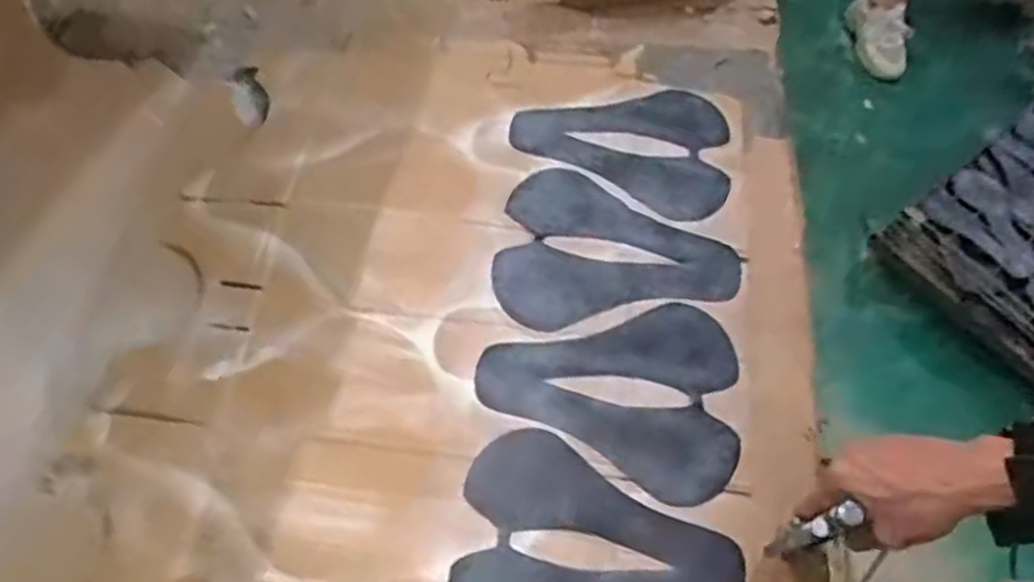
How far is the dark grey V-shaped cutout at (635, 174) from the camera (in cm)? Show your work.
Endpoints: (518, 112), (722, 205)
Real size ≈ 25.4 cm
Size in the image = √((722 − 518)² + (205 − 112)²) = 224 px
Focal length ≈ 760 px
Depth = focal length × real size / size in the image = 760 × 25.4 / 224 = 86.2 cm
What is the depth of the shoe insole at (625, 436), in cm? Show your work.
Endpoints: (475, 377), (738, 377)
Real size ≈ 24.9 cm
Size in the image = 738 − 475 = 263 px
Depth = focal length × real size / size in the image = 760 × 24.9 / 263 = 72.0 cm
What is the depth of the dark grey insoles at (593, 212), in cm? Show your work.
Endpoints: (514, 190), (733, 297)
Real size ≈ 25.0 cm
Size in the image = √((733 − 514)² + (297 − 190)²) = 244 px
Depth = focal length × real size / size in the image = 760 × 25.0 / 244 = 77.9 cm
